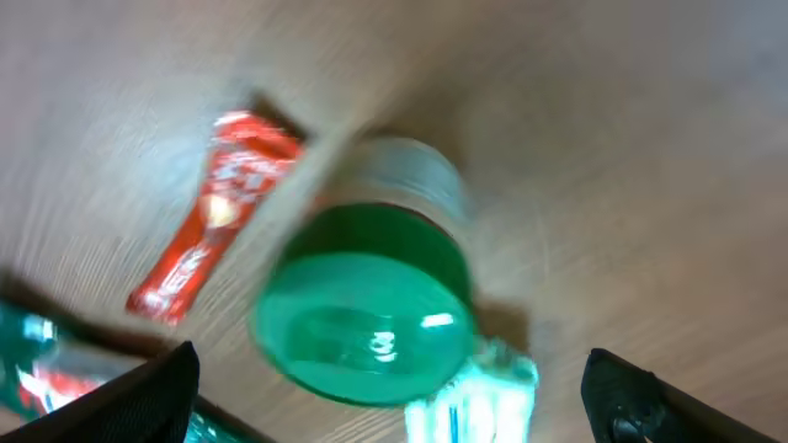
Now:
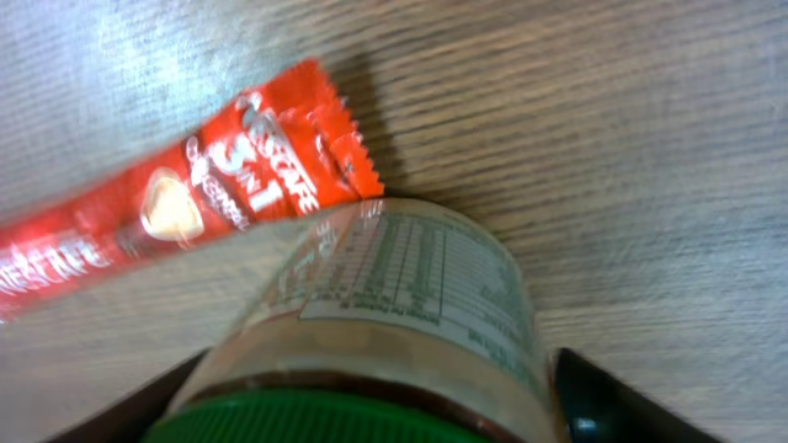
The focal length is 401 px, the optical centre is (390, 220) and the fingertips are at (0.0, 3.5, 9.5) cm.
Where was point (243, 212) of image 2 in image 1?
[251, 193]
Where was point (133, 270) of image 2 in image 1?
[222, 250]
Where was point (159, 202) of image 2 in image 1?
[212, 211]
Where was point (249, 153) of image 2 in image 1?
[233, 163]
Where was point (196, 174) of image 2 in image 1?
[219, 189]
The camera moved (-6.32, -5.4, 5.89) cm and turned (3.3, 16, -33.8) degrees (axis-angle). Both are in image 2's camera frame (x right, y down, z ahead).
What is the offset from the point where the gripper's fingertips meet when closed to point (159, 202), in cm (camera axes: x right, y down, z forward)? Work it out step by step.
Match in image 1: (212, 211)
Lens distortion: small
Corrected for the turn = (212, 211) rotated by (-3.3, -16, 33.8) degrees = (101, 83)
Shift in y = 83 - 202 = -119 px
Pixels from centre = 83 - 220 = -137 px
Depth = (focal length × move down - pixels from centre × move ahead) / shift = (401 × (-5.4) - (-137) × 5.89) / (-119) = (-2165.4 - (-806.93)) / (-119) = -1358.47 / (-119) = 11.4 cm
Right of the camera = (x - centre x) × depth / focal length = (159 - 390) × 11.4 / 401 = -6.6 cm
Down from the camera = (y - centre y) × depth / focal length = (202 - 220) × 11.4 / 401 = -0.5 cm
From the fingertips = (right, down, depth) - fingertips = (-6.6, -0.5, 11.4) - (0.0, 3.5, 9.5) = (-6.6, -4.0, 1.9) cm
Between the fingers? no
